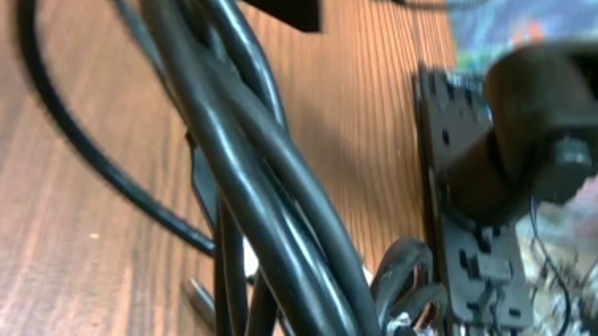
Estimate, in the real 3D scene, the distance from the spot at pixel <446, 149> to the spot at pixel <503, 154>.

Around 11.7 centimetres

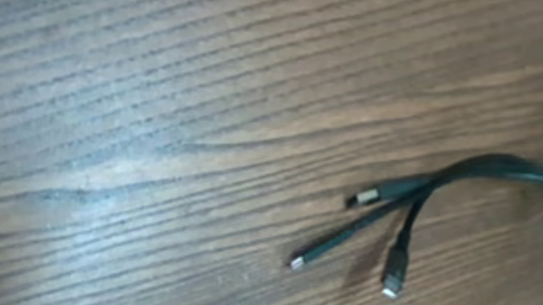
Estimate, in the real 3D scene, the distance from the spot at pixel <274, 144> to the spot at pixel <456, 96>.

Around 12.3 centimetres

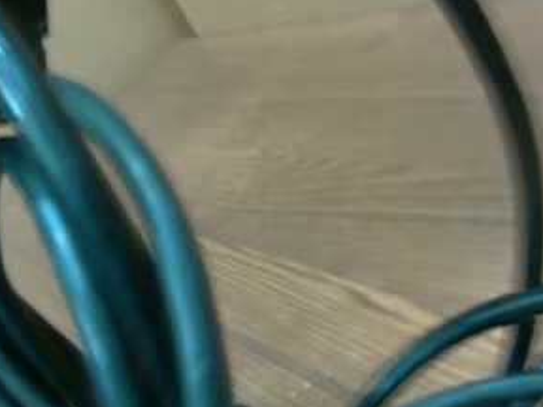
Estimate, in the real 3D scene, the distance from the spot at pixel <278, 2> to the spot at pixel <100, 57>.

Around 35.1 centimetres

